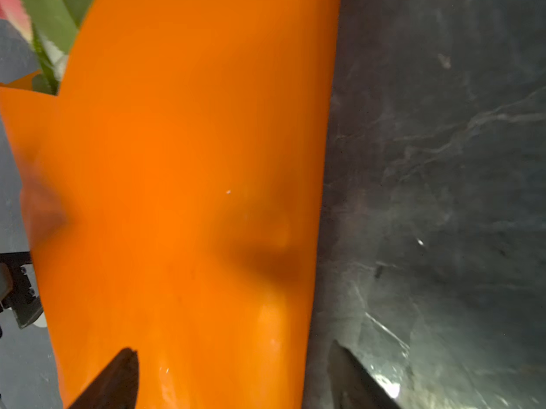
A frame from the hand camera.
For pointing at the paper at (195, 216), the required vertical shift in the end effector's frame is up.
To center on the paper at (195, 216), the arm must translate left.
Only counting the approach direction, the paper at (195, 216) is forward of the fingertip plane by 1.9 in.
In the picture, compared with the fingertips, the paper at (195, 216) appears higher.
